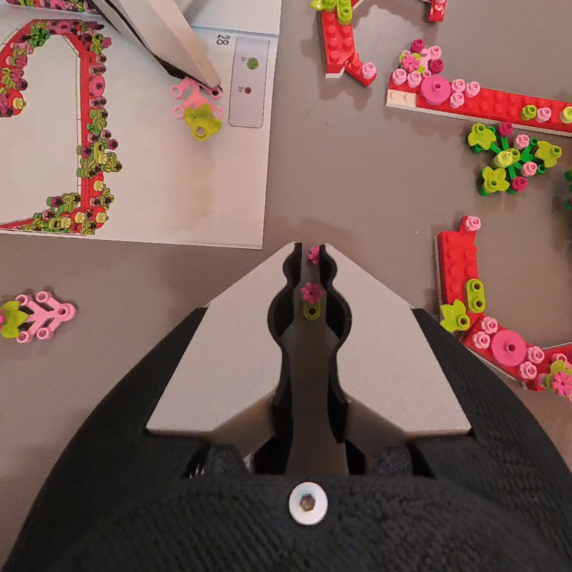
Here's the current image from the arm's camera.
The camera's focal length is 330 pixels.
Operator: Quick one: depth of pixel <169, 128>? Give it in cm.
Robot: 17.0 centimeters
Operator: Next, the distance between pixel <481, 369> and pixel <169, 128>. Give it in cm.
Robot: 17.3 centimeters
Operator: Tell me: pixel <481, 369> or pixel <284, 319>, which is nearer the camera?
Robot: pixel <481, 369>
